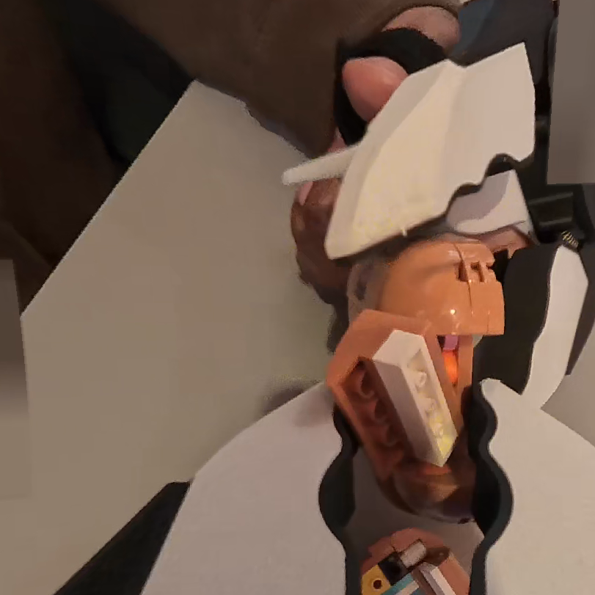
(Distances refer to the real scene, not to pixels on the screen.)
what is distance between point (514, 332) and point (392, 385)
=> Around 75 millimetres.
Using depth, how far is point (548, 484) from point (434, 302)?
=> Around 44 millimetres.
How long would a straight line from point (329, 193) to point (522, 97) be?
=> Around 67 millimetres.
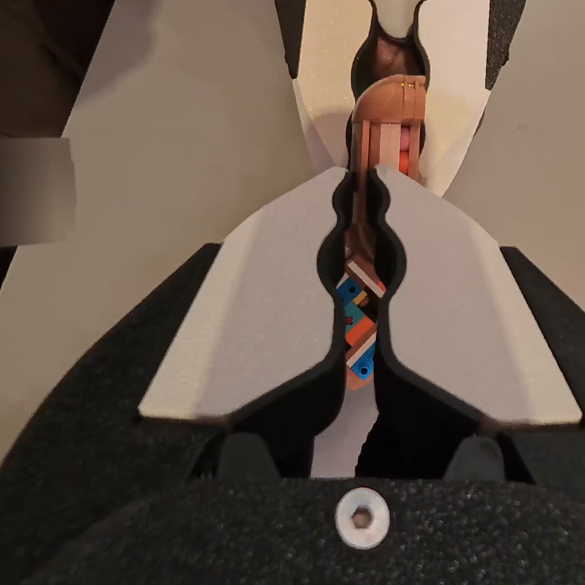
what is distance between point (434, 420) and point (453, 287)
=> Around 25 millimetres.
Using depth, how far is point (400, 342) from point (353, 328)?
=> Around 158 millimetres.
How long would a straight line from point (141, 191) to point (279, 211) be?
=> Around 204 millimetres.
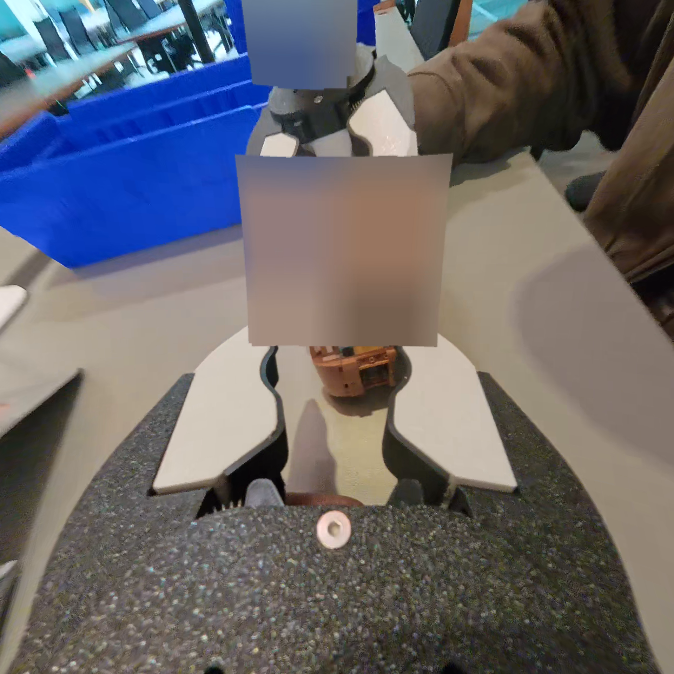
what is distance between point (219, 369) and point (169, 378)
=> Around 157 millimetres.
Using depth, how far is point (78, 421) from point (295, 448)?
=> Around 171 millimetres.
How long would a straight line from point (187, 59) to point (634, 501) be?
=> Around 4966 millimetres.
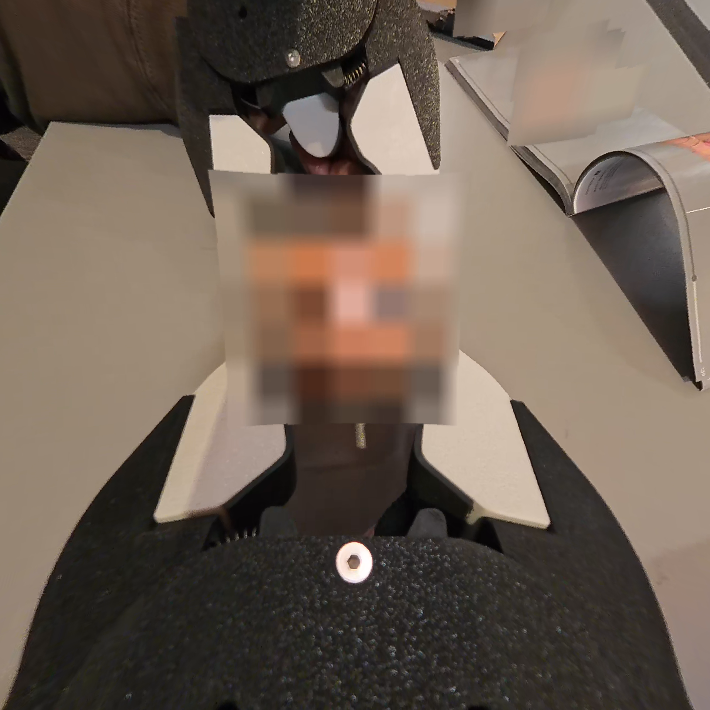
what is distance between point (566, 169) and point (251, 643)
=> Around 298 millimetres.
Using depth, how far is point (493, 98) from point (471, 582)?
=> Around 342 millimetres.
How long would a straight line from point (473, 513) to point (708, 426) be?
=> Around 196 millimetres.
